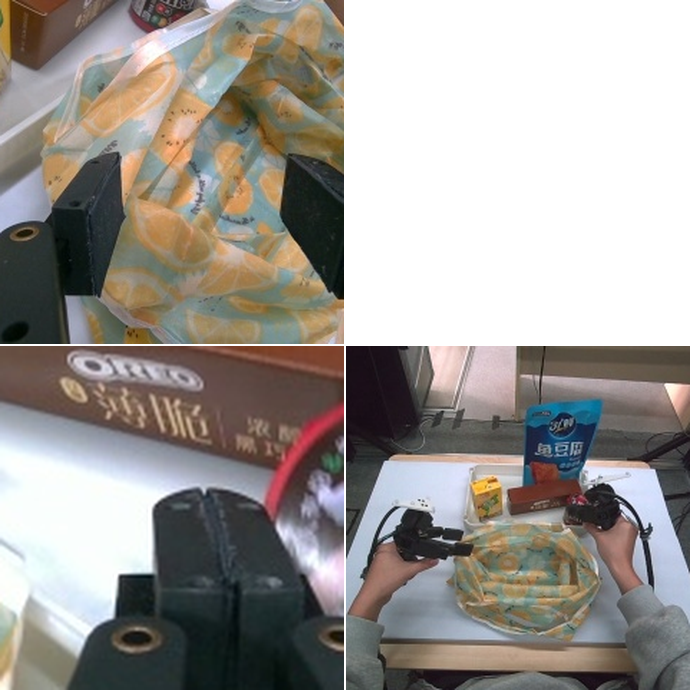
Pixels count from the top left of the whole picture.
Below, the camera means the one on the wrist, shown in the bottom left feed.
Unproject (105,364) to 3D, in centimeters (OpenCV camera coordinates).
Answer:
(-1.9, -4.3, 17.2)

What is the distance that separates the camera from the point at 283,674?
0.251 ft

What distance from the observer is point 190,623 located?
80mm

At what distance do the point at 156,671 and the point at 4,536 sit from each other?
0.467ft

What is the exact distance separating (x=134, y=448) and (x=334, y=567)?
107 mm

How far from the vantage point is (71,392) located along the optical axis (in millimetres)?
194

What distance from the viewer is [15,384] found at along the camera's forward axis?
0.20m

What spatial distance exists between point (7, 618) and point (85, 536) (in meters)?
0.06

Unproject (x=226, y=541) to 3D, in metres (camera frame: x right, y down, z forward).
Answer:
(0.008, 0.004, 0.091)

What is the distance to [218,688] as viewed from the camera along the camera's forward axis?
0.08 meters

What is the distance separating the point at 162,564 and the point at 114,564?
0.10 metres

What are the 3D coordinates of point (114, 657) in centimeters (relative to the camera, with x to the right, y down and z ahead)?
(-0.7, 1.6, 7.0)

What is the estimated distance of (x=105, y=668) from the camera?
0.222ft

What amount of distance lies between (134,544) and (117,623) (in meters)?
0.11

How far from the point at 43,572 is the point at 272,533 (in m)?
0.11

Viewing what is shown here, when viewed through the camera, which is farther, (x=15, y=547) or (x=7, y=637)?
(x=15, y=547)

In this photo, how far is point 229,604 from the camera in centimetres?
8.0

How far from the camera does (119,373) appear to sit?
0.17 meters

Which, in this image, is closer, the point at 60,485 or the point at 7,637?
the point at 7,637

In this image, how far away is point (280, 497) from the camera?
0.373 feet
